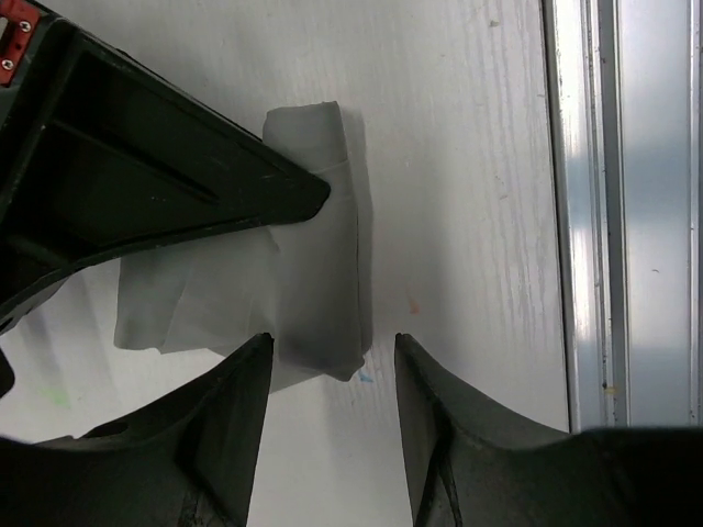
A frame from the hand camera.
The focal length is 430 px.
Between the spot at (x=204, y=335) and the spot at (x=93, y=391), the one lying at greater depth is the spot at (x=93, y=391).
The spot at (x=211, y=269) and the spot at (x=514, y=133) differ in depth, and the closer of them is the spot at (x=514, y=133).
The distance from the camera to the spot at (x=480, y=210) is 0.158 m.
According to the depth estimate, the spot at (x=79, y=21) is 0.169 m from the camera.
